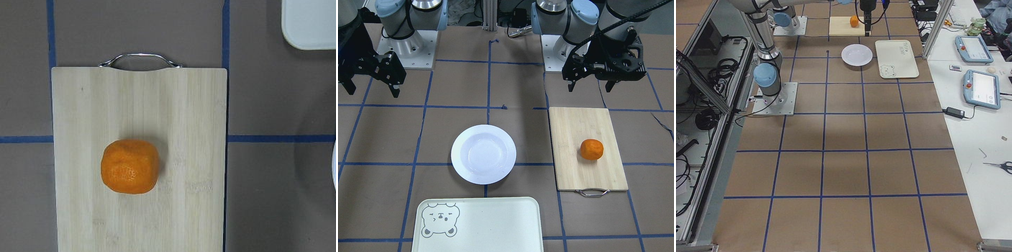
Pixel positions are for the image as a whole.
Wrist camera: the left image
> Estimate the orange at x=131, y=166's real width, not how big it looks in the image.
Somewhere near 2.9 in.
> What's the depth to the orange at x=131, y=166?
16.1 in.
